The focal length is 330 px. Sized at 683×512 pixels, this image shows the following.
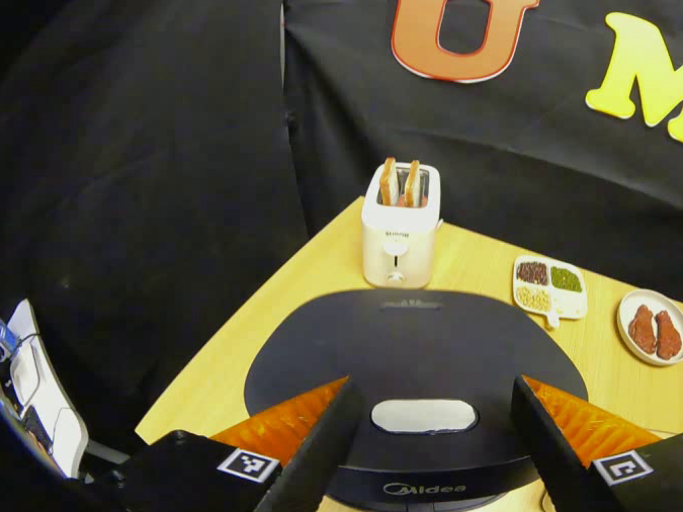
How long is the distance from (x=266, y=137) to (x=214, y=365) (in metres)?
0.605

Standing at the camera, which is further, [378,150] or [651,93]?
[378,150]

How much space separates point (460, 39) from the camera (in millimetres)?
486

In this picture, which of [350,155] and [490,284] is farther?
[350,155]

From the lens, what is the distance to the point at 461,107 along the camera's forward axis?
58.0 cm

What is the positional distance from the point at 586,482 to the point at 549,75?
2.296 ft

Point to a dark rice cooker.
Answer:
[410, 351]

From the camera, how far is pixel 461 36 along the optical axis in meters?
0.481

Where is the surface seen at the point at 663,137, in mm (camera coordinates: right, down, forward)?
(617, -290, 362)

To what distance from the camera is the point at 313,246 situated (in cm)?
63.7

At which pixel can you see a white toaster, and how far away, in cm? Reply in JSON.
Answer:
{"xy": [400, 225], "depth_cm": 42.7}

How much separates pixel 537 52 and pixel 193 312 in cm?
111.0

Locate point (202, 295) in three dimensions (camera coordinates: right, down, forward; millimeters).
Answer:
(-411, 125, 875)

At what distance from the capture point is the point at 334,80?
2.185 ft

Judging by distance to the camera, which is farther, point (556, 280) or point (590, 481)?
point (556, 280)

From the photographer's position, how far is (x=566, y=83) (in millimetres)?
433

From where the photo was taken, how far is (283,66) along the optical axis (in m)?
0.678

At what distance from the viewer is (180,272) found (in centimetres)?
78.9

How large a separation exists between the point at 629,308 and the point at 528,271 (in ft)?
0.721
